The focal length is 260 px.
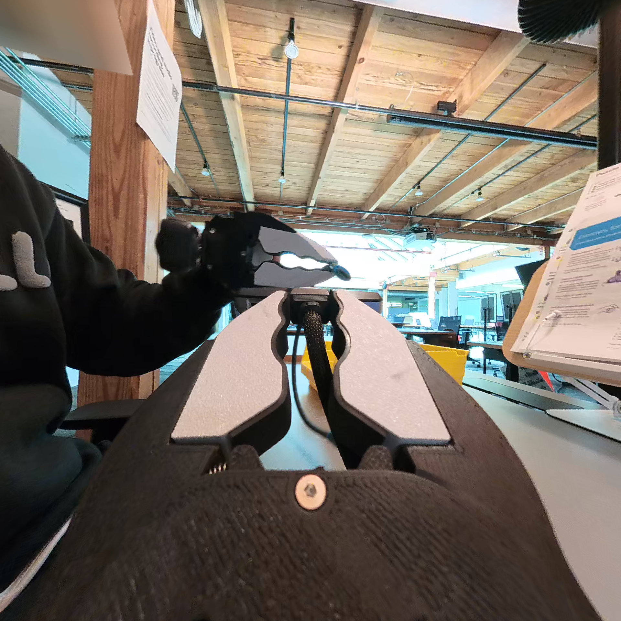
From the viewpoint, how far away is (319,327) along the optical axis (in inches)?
4.73

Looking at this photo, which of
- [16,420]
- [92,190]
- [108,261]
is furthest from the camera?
[92,190]

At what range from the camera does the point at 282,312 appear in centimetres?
11.1

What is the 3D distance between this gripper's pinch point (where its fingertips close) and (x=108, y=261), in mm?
425

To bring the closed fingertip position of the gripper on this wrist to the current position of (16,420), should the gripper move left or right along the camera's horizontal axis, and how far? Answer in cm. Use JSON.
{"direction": "left", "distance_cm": 25.4}

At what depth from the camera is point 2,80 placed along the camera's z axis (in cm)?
244.9

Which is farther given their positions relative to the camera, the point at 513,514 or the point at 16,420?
the point at 16,420

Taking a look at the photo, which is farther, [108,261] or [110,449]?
[108,261]

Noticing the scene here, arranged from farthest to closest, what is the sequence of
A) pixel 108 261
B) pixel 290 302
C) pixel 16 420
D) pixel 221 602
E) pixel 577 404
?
pixel 577 404 → pixel 108 261 → pixel 16 420 → pixel 290 302 → pixel 221 602

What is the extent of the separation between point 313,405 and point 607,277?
513 mm

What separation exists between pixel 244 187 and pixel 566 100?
171.30 inches

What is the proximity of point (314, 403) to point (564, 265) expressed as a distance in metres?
0.526

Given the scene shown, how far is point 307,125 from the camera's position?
3.476 meters

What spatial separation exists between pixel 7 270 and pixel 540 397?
34.67 inches

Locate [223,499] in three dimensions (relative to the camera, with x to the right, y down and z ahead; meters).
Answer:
(-0.016, 0.035, 0.049)

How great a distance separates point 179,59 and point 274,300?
375.2 cm

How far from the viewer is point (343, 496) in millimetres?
49

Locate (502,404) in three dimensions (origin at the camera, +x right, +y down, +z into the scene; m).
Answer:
(0.373, 0.183, 0.507)

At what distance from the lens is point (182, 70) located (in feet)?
8.948

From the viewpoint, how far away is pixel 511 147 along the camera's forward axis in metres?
3.575

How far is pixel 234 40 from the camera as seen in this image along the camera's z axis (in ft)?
7.939

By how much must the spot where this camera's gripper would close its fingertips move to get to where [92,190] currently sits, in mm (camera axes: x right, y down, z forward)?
(-695, -376, 687)

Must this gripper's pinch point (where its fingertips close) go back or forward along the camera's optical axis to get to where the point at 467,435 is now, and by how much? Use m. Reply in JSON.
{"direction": "back", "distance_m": 0.081}

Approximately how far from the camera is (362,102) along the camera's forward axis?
120.19 inches

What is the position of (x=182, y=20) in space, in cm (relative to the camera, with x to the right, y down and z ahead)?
(-111.6, -252.6, 226.7)

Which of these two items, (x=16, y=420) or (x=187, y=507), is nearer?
(x=187, y=507)

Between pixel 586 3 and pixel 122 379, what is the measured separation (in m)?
1.845
